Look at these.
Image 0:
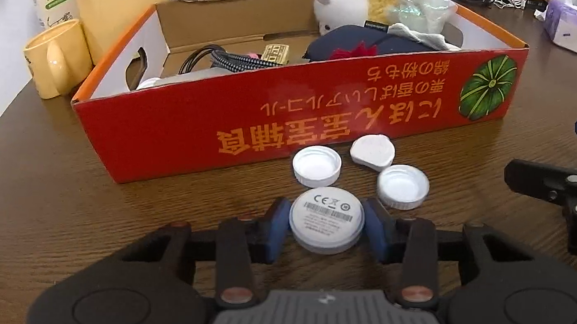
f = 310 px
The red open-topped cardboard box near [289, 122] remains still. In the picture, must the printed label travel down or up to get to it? up
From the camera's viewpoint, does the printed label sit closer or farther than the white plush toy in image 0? closer
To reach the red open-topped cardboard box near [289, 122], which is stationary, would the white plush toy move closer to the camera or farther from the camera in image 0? closer
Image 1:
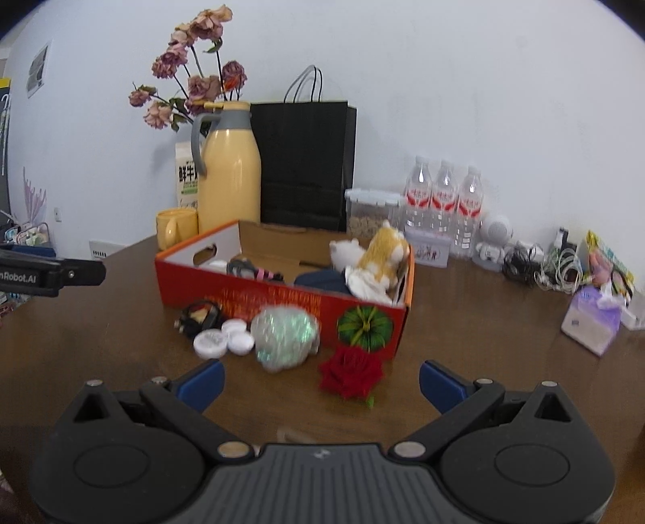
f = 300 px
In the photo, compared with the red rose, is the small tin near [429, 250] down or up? up
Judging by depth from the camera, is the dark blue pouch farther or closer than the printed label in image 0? farther
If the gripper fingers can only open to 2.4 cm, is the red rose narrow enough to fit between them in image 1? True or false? false
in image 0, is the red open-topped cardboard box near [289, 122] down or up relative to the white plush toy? down
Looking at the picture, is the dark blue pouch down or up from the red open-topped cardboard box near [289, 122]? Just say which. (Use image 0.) up
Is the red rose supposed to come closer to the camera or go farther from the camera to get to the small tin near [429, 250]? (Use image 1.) farther
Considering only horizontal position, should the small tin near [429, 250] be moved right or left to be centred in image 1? left
